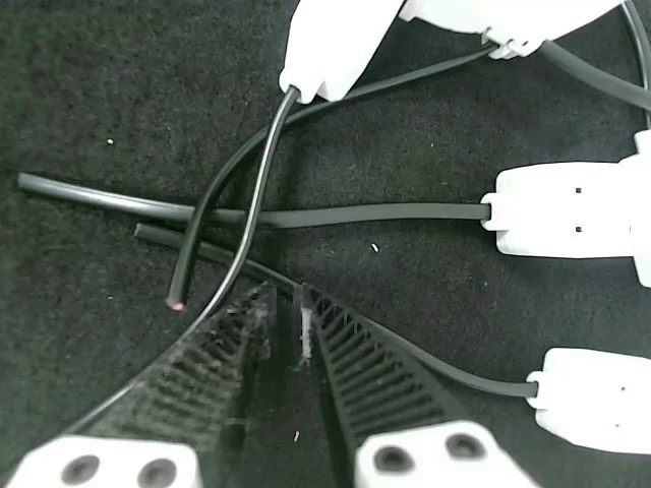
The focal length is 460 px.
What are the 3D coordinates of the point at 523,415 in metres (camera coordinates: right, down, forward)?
(0.069, 0.061, 0.158)

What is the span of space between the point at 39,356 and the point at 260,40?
10.2 centimetres

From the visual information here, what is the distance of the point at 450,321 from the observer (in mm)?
145

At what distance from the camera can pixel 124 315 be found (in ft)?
0.399

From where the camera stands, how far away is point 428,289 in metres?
0.144

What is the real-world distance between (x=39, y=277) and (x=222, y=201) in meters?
0.049

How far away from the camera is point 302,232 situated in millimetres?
133

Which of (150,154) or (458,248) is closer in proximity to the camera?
(150,154)

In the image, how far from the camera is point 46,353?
117 mm

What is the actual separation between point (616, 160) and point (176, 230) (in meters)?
0.151

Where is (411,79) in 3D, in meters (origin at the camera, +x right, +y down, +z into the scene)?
(0.028, -0.048, 0.141)

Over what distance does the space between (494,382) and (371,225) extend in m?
0.064

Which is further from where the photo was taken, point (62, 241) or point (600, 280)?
point (600, 280)

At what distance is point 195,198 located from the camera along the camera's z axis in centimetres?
12.5

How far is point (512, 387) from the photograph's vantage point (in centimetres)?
14.8

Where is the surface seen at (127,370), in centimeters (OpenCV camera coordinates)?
(-5.0, 3.5, 12.2)

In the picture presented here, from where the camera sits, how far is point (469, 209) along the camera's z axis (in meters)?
0.141

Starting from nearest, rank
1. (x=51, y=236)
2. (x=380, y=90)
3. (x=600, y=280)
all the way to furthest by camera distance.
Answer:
(x=51, y=236) < (x=380, y=90) < (x=600, y=280)

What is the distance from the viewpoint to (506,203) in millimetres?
141

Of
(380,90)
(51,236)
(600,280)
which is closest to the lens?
(51,236)

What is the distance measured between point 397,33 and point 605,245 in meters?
0.088

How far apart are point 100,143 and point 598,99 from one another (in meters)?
0.162
